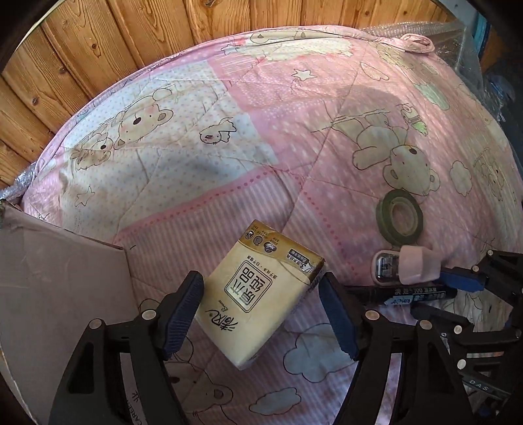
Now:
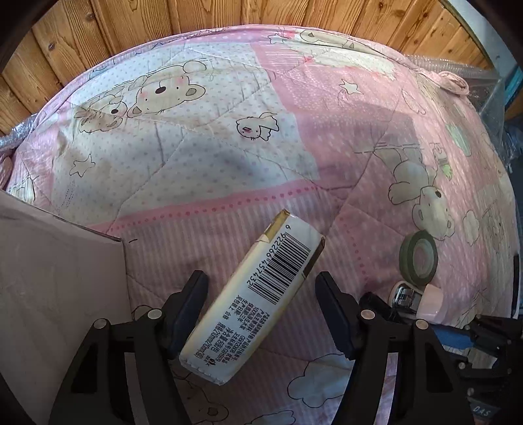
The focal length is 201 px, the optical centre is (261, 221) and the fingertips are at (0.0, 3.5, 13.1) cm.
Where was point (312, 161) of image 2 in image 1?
[268, 149]
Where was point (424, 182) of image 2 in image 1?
[394, 142]
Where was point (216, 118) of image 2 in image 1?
[184, 134]
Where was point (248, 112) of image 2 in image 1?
[210, 122]
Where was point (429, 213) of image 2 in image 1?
[404, 171]
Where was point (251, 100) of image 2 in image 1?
[211, 111]
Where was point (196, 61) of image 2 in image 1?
[163, 89]
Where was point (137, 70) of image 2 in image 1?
[114, 107]
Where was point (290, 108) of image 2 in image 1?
[246, 108]
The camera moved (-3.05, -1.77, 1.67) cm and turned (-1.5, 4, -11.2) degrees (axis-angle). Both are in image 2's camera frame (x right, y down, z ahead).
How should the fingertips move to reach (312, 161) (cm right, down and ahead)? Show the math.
In image 1: (268, 149)
Lens distortion: small
Without the rotation = (268, 149) rotated by (1.5, -4, 11.2) degrees = (269, 145)
Shift in x = 269 - 312 = -43 px
Pixels from centre = 269 - 261 = 8 px
Depth = (focal length * move right - pixels from centre * move ahead) / shift = (201 * (-3.05) - 8 * 1.67) / (-43) = (-613.05 - 13.36) / (-43) = -626.41 / (-43) = 14.6 cm
Right of the camera: about 3.9 cm
Down from the camera: about -4.6 cm
From the fingertips = (right, down, depth) - fingertips = (3.9, -4.6, 14.6) - (0.0, 3.5, 13.1) = (3.9, -8.1, 1.5) cm
Between the fingers? no
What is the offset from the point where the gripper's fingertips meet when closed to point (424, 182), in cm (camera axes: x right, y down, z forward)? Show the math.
In image 1: (394, 142)
Lens distortion: too large to triangulate
Estimated depth: about 15.7 cm
Right of the camera: about 17.3 cm
Down from the camera: about -4.1 cm
From the fingertips = (right, down, depth) - fingertips = (17.3, -4.1, 15.7) - (0.0, 3.5, 13.1) = (17.3, -7.6, 2.6) cm
Between the fingers? no
